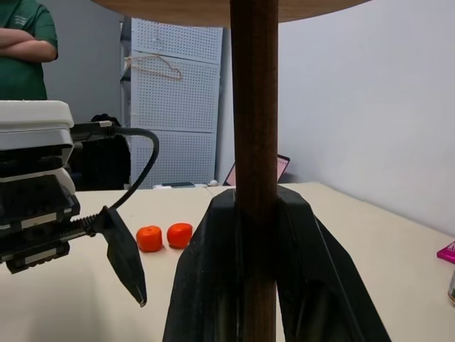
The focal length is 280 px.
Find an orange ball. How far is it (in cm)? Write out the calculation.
Location: (149, 238)
Edges: (148, 226), (150, 251)
Apparent span = √((150 − 148)² + (251 − 226)²) = 25 px
Actual span ≈ 3.6 cm
Distance = focal length × actual span / apparent span = 280 × 3.6 / 25 = 40.3 cm
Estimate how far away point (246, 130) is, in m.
0.075
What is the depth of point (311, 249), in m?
0.063
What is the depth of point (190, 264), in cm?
6.4
